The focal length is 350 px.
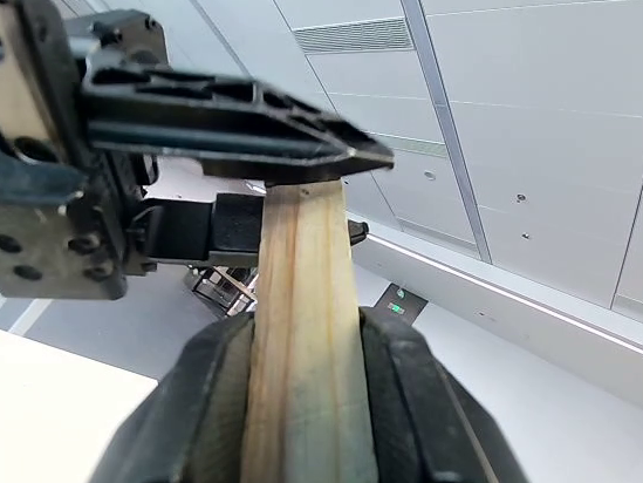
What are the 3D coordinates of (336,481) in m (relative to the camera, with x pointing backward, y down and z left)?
(-0.067, 0.048, -0.003)

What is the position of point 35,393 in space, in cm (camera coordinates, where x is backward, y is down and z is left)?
(-48.8, 21.8, 41.1)

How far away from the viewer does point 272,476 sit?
68 mm

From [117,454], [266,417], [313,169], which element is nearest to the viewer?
[117,454]

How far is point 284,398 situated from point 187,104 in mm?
74

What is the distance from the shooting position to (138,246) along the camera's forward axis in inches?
5.08

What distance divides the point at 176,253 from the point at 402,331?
0.314ft

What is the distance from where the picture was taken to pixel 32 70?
9.4 centimetres

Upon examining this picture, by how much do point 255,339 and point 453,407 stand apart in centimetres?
4.9

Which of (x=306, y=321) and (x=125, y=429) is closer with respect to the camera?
(x=125, y=429)

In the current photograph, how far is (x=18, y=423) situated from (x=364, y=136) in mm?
570

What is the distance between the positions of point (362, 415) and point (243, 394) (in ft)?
0.088

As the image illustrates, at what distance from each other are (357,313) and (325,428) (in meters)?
0.029

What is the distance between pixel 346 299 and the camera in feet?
0.306

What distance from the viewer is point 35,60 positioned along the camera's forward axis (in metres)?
0.095

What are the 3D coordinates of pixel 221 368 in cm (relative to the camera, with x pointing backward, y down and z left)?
(-6.7, 2.5, 1.9)

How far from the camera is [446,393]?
6.0 centimetres

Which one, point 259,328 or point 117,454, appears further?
point 259,328

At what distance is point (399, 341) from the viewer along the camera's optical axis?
7.3 cm

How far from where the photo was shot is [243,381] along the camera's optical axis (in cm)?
7.7

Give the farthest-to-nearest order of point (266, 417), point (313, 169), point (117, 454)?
1. point (313, 169)
2. point (266, 417)
3. point (117, 454)

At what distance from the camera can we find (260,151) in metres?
0.100

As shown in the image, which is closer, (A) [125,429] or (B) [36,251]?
(A) [125,429]
